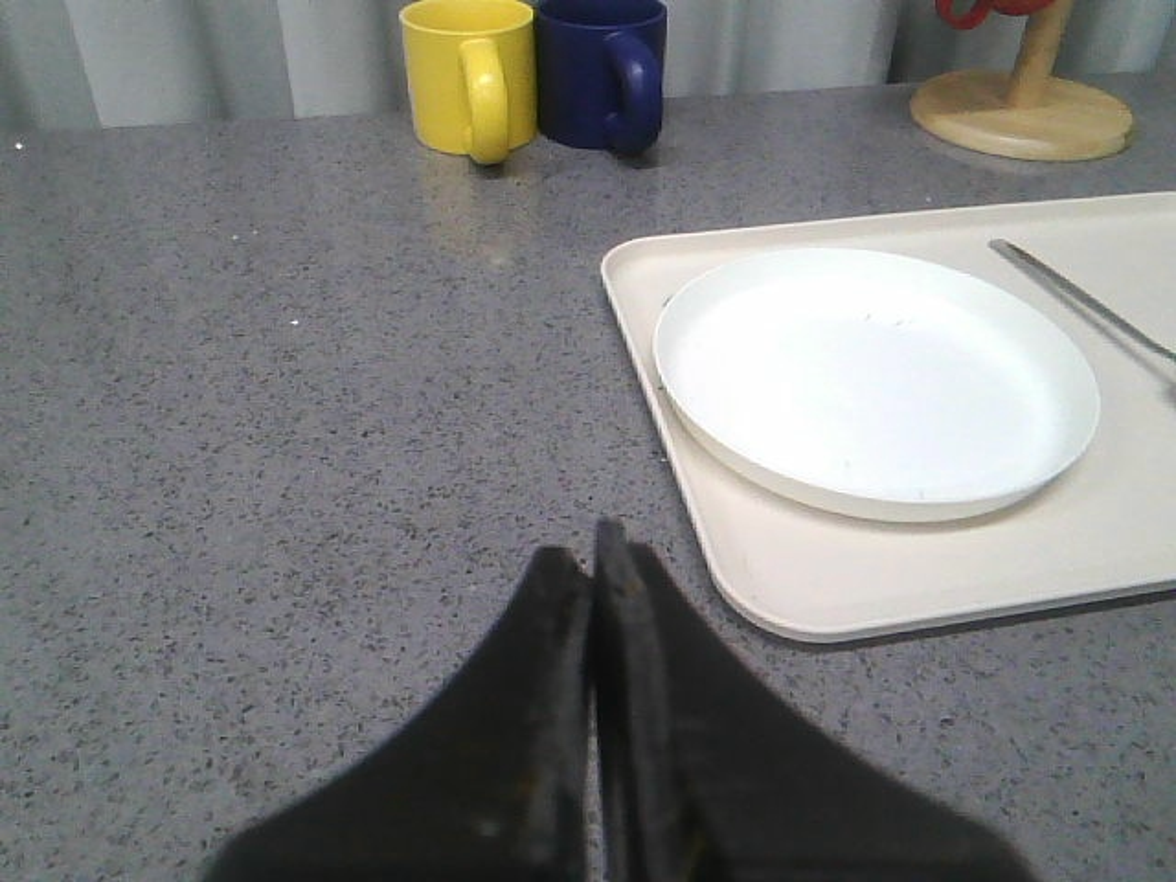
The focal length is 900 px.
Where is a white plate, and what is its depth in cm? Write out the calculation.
Location: (871, 384)
Edge pixels: (655, 336), (1091, 433)
Apparent size = √((1091 - 655)² + (433 - 336)²) = 447 px
Actual size ≈ 18.2 cm
Distance from the camera = focal length · actual size / apparent size = 900 · 18.2 / 447 = 36.6 cm
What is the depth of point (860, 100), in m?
0.693
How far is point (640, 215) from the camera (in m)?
0.541
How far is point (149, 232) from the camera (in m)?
0.521
